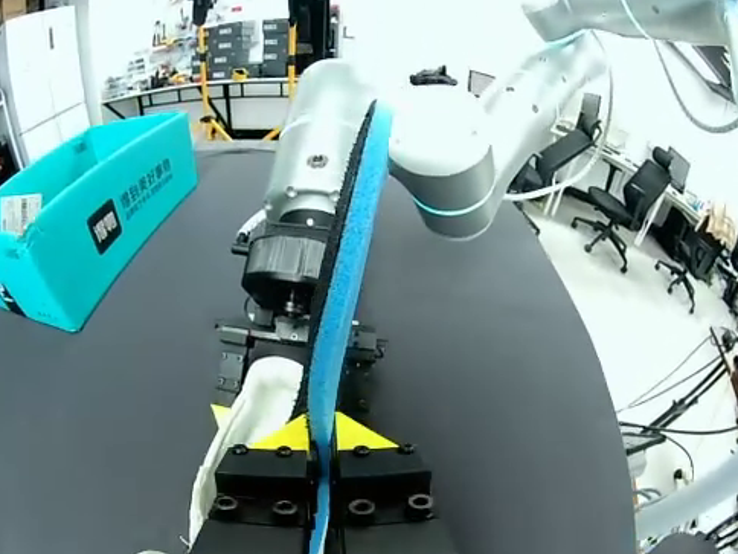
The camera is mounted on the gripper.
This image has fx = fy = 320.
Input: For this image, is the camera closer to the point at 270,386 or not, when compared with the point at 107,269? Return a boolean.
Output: true
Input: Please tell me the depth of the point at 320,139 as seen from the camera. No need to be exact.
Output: 0.25 m
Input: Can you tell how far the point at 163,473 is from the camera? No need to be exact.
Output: 0.20 m
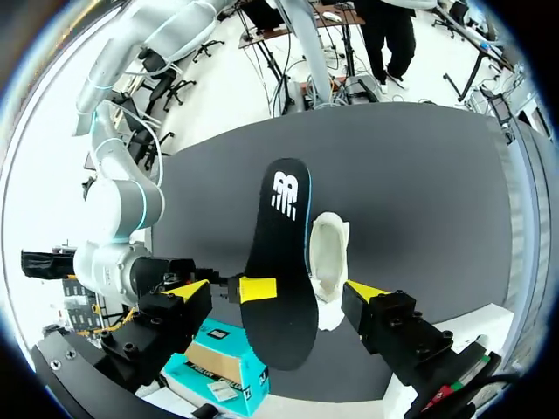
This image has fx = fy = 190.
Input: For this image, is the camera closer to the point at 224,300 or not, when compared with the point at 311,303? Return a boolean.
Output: false
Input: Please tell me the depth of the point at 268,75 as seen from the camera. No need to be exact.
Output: 1.62 m
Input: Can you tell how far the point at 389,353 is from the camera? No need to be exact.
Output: 0.04 m
